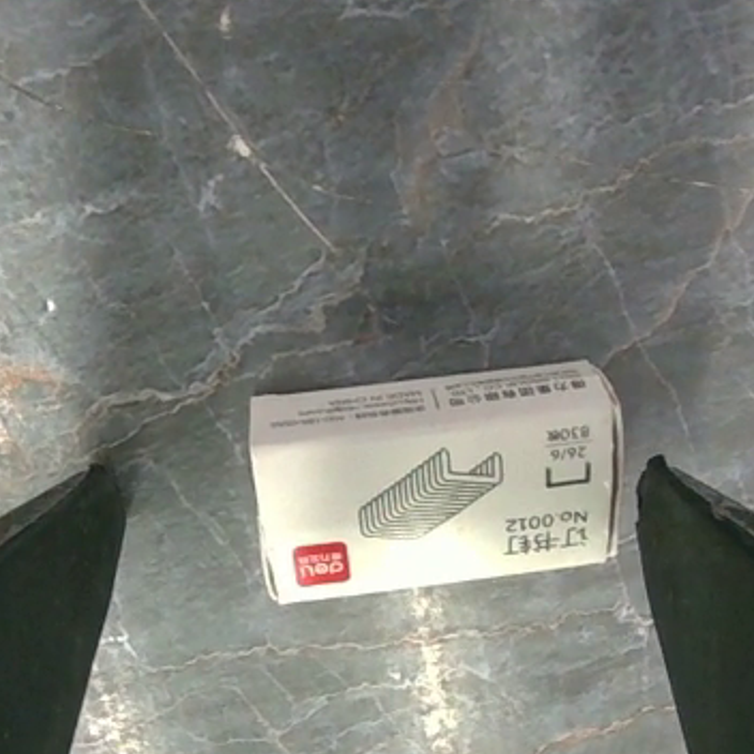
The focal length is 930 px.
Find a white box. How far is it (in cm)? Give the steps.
Pixel: (438, 480)
Edge pixels: (257, 501), (619, 462)
Span in pixels = √((619 − 257)² + (501 − 462)²) = 364 px
Physical span ≈ 5.5 cm
Distance = focal length × physical span / span in pixels = 930 × 5.5 / 364 = 14.1 cm
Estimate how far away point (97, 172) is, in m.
0.128
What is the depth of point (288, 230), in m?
0.135
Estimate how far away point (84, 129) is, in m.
0.125
